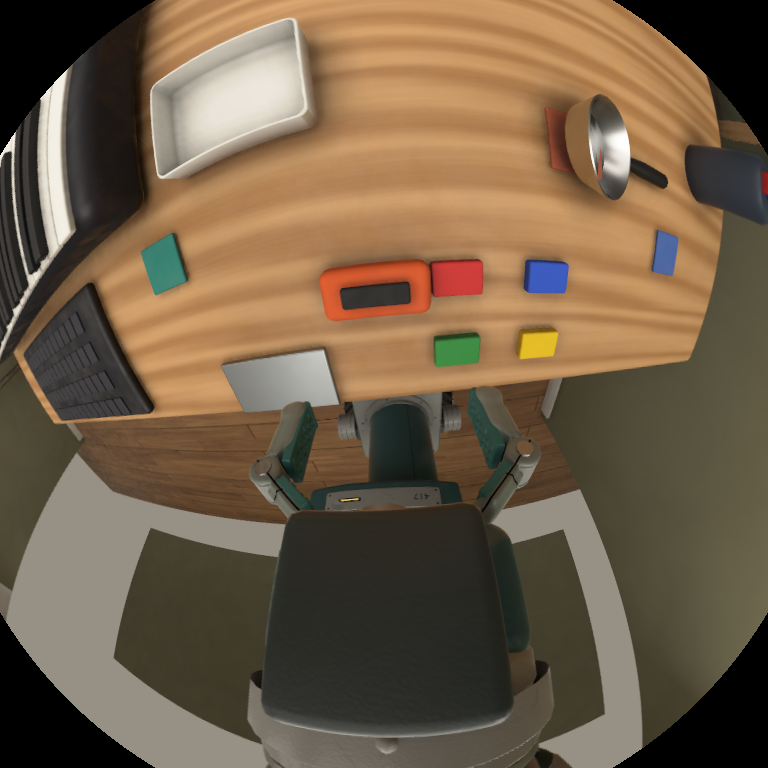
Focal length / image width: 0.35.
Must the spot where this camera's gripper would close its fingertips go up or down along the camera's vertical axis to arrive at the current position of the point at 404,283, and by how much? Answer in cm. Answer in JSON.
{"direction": "up", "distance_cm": 9.3}

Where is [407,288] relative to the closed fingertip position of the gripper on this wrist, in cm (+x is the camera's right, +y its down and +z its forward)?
(1.7, -8.9, 9.4)

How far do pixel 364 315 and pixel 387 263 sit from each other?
51 mm

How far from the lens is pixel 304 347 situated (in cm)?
28.7

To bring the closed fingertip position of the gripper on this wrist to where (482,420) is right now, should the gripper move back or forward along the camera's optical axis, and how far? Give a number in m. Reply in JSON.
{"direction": "back", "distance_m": 0.020}

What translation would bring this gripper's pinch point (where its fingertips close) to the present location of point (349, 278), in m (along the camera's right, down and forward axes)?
(-0.032, -0.100, 0.096)

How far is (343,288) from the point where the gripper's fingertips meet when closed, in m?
0.137

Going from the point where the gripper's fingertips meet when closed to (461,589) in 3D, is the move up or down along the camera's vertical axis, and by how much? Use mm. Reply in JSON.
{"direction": "down", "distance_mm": 16}

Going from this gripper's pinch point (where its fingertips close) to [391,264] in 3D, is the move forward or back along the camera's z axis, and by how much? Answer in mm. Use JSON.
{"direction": "forward", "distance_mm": 95}

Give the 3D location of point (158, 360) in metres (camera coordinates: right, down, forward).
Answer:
(-0.322, -0.034, 0.289)

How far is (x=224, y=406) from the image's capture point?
0.339 meters

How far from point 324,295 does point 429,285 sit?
93mm

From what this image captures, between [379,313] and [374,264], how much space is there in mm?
45

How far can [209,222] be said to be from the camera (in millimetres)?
195

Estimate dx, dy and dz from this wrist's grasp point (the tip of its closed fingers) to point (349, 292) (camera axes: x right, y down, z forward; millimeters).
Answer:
(-32, -87, 96)

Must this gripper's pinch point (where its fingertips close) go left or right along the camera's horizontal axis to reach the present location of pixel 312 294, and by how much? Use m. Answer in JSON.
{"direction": "left", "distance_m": 0.074}

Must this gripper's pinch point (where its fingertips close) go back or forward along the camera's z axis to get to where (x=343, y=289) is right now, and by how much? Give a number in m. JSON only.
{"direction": "forward", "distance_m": 0.095}

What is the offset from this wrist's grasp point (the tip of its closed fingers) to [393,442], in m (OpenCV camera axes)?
(0.019, 0.127, 0.500)

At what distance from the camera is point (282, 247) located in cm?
22.0

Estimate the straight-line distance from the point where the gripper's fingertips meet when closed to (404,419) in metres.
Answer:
0.566
